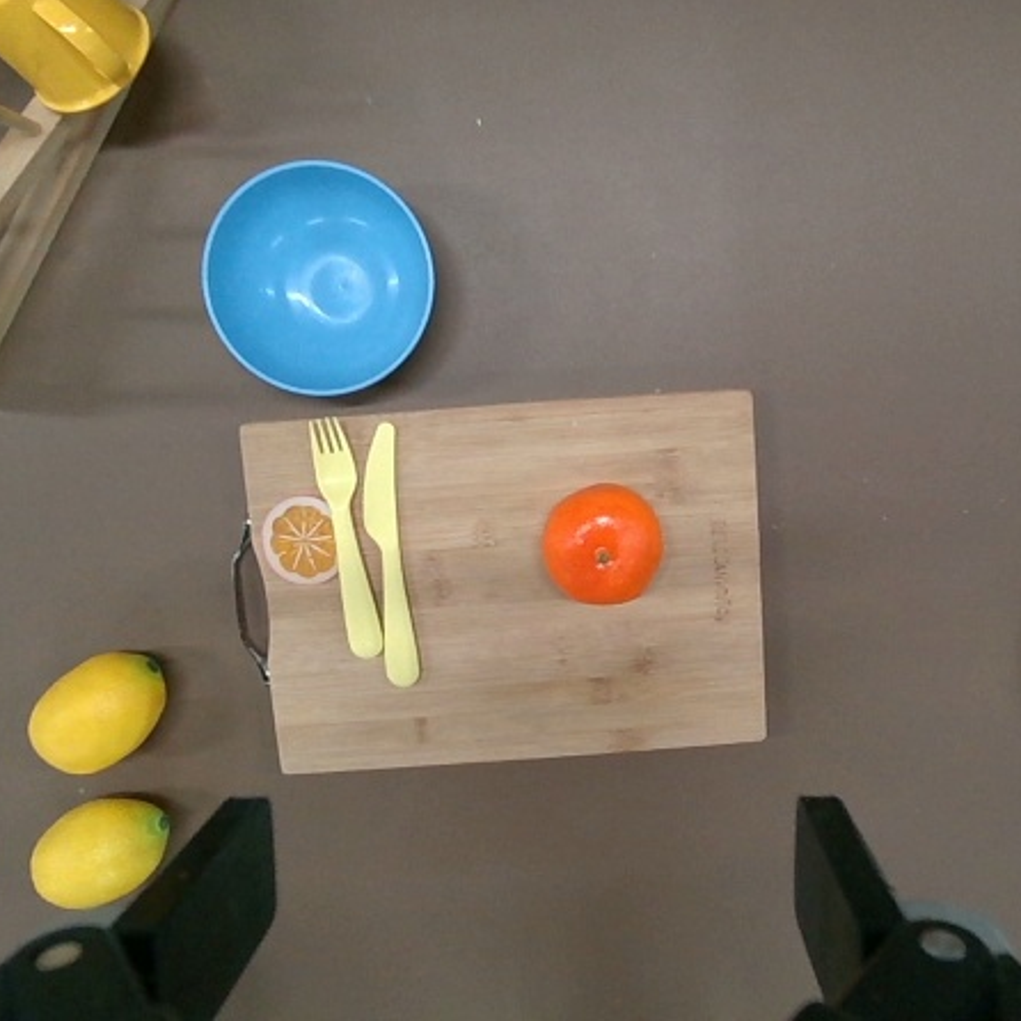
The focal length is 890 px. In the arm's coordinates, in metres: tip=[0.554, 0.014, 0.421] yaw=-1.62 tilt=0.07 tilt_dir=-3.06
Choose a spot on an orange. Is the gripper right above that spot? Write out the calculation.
Orange: pixel (603, 529)
Where the gripper would land: (571, 476)
Offset right in the picture: about 0.018 m
Offset up in the picture: about -0.023 m
Picture right, in the arm's axes = (cos(yaw), sin(yaw)) = (cos(-1.62), sin(-1.62)) = (-0.049, -0.999)
Picture up, in the arm's axes = (-sin(yaw), cos(yaw)) = (0.999, -0.049)
Move = offset right * picture right + offset up * picture up = 0.018 * (-0.049, -0.999) + (-0.023) * (0.999, -0.049) = (-0.024, -0.017) m
Target = tip + move = (0.554, 0.014) + (-0.024, -0.017) = (0.530, -0.003) m
Length of the move = sqrt((-0.024)^2 + (-0.017)^2) = 0.029 m
Lined up (within 0.02 m)? 0.029 >= 0.02, so no
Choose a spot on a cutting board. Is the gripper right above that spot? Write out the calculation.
Cutting board: pixel (532, 676)
Where the gripper would land: (571, 476)
Offset right in the picture: about -0.030 m
Offset up in the picture: about -0.133 m
Picture right, in the arm's axes = (cos(yaw), sin(yaw)) = (cos(-1.62), sin(-1.62)) = (-0.049, -0.999)
Picture up, in the arm's axes = (-sin(yaw), cos(yaw)) = (0.999, -0.049)
Move = offset right * picture right + offset up * picture up = -0.030 * (-0.049, -0.999) + (-0.133) * (0.999, -0.049) = (-0.131, 0.036) m
Target = tip + move = (0.554, 0.014) + (-0.131, 0.036) = (0.423, 0.050) m
Length of the move = sqrt((-0.131)^2 + 0.036^2) = 0.136 m
Lined up (within 0.02 m)? 0.136 >= 0.02, so no
